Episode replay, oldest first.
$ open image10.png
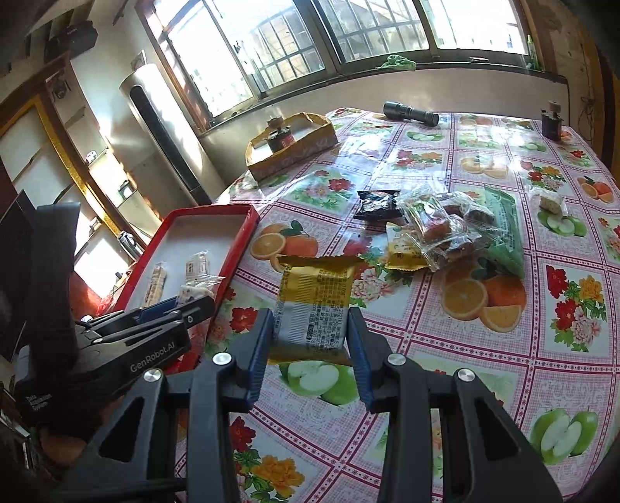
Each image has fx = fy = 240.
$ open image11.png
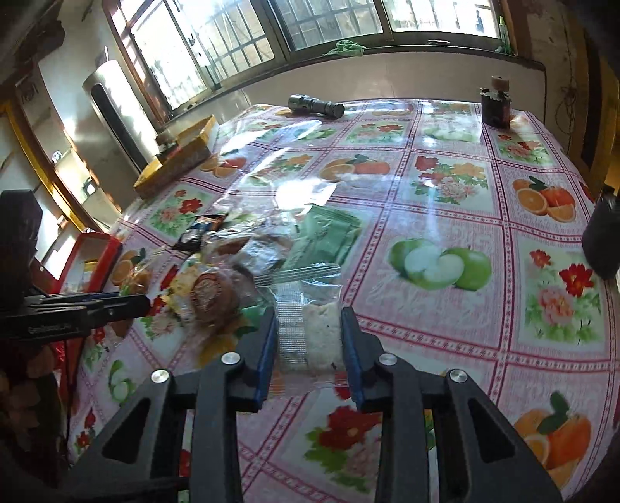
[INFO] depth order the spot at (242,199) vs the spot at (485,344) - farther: the spot at (242,199)
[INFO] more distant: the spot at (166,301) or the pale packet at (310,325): the spot at (166,301)
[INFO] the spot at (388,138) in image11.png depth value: 312 mm
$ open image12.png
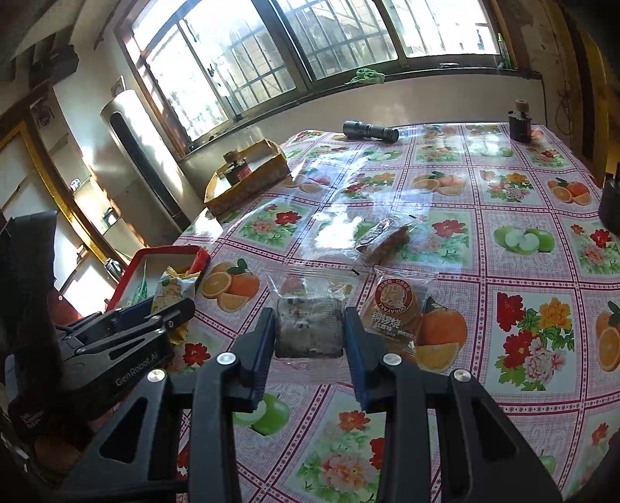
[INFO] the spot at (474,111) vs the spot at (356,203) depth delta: 430 mm
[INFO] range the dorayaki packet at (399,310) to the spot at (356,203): 211 mm
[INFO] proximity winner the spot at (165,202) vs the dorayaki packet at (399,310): the dorayaki packet at (399,310)
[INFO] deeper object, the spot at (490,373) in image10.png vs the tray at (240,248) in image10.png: the tray at (240,248) in image10.png
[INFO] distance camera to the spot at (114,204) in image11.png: 1548 mm
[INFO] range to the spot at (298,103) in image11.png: 470 mm
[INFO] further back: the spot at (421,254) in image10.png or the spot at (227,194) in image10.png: the spot at (227,194) in image10.png
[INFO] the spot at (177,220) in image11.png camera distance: 322 mm
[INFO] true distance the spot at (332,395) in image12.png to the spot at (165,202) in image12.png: 2055 mm
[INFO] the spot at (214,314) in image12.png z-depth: 283 mm
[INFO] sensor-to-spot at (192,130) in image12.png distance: 1789 mm
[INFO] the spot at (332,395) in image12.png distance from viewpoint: 176 mm
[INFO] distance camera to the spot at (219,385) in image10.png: 64 mm
